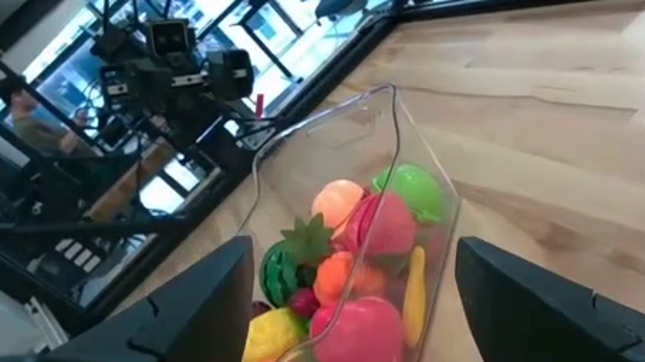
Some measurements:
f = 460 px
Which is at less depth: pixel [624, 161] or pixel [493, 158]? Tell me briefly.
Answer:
In the depth comparison of pixel [624, 161] and pixel [493, 158], the closer one is pixel [624, 161].
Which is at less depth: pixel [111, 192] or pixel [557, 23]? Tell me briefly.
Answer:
In the depth comparison of pixel [111, 192] and pixel [557, 23], the closer one is pixel [557, 23].
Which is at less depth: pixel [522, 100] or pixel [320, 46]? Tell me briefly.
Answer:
In the depth comparison of pixel [522, 100] and pixel [320, 46], the closer one is pixel [522, 100].
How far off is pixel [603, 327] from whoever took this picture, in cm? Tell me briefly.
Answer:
Measured from the camera, pixel [603, 327] is 6.4 cm away.
